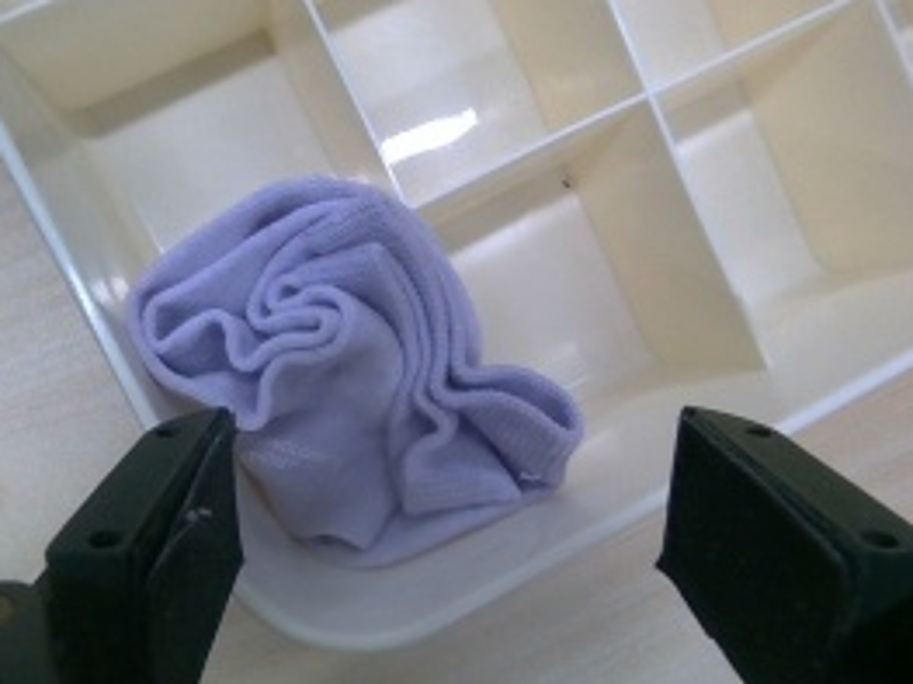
> Do you know how wide the lilac cloth at (x=300, y=317) is?
Options: 23 cm | 5 cm | 11 cm | 2 cm
5 cm
> Along its longest axis, how long is the lilac cloth at (x=300, y=317)?
Options: 14 cm | 4 cm | 2 cm | 7 cm
7 cm
> Which is the more distant of the lilac cloth at (x=300, y=317) and the cream divided box at (x=744, y=192)?
Options: the cream divided box | the lilac cloth
the cream divided box
